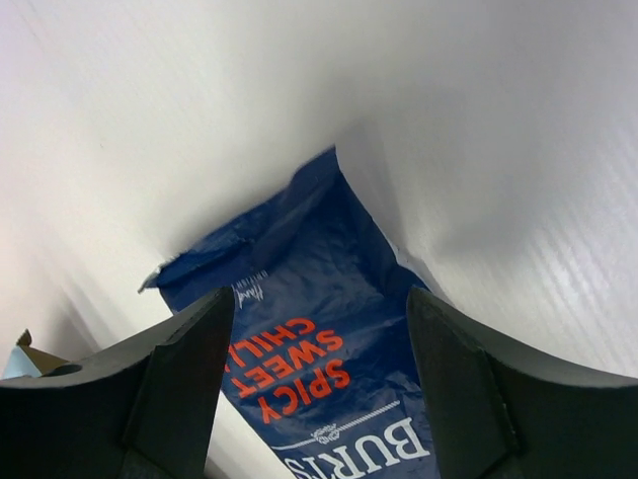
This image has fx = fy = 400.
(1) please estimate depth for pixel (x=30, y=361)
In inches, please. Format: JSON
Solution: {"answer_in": 9.9}
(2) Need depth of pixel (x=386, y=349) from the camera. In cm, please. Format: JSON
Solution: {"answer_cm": 16.3}
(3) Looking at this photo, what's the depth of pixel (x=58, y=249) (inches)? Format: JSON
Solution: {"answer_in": 10.5}
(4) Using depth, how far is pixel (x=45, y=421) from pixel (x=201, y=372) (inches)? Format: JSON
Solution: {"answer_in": 2.4}
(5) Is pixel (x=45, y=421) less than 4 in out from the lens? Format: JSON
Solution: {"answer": true}
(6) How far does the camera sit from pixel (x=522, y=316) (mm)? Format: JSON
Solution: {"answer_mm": 157}
